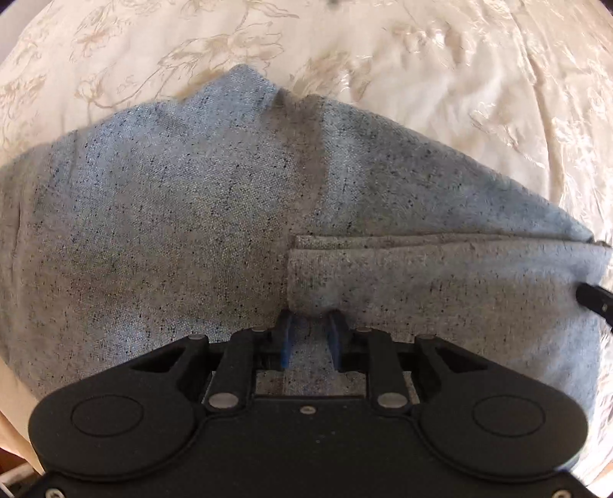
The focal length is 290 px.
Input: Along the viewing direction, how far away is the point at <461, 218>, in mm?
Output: 148 millimetres, roughly.
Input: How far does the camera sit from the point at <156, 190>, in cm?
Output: It's 14.0 centimetres away.
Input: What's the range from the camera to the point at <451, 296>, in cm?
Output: Approximately 14.2 centimetres.
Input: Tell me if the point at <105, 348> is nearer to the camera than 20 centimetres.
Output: yes
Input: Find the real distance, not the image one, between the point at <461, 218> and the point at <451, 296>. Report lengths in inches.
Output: About 1.8 inches, straight-line.
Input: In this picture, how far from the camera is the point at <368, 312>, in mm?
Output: Close to 140 millimetres.
